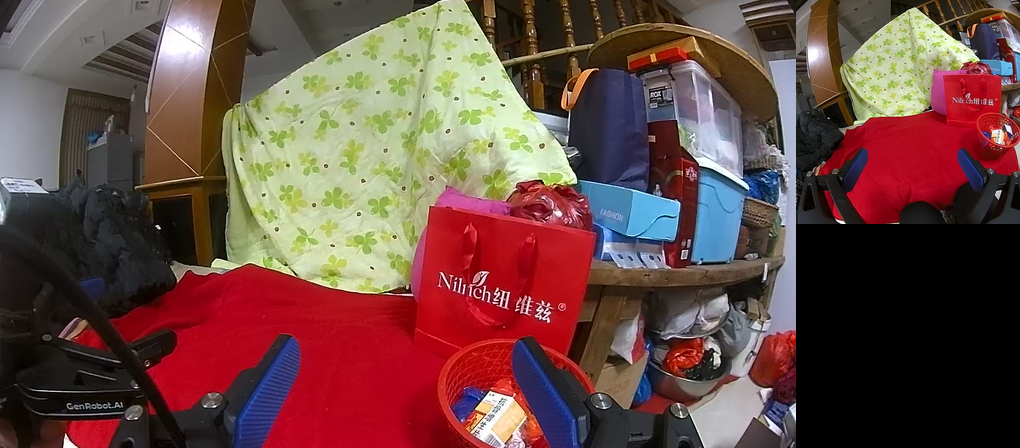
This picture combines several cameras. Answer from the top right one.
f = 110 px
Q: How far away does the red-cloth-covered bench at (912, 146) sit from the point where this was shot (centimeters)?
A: Maybe 60.4 cm.
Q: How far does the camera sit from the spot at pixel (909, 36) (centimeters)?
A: Around 110.3 cm.
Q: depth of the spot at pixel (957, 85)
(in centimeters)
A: The spot at pixel (957, 85) sits about 56.1 cm away.
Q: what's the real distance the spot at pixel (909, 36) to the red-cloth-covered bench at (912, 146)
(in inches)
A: My estimate is 50.2 in.
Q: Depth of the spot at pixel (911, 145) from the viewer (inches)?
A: Somewhere near 24.0 in.
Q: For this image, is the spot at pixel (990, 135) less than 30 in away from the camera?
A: yes
